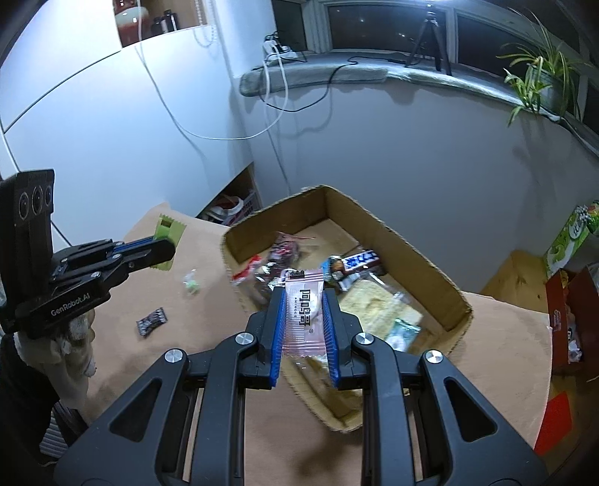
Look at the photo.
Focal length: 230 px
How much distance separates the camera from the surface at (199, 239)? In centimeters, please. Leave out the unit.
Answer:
36.8
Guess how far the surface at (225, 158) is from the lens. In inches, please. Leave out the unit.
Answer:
26.6
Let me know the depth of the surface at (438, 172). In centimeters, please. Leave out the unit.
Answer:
51.2
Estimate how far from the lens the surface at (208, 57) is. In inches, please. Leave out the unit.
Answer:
18.2
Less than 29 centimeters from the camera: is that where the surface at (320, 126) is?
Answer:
no
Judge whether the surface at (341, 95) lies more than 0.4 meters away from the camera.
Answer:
yes
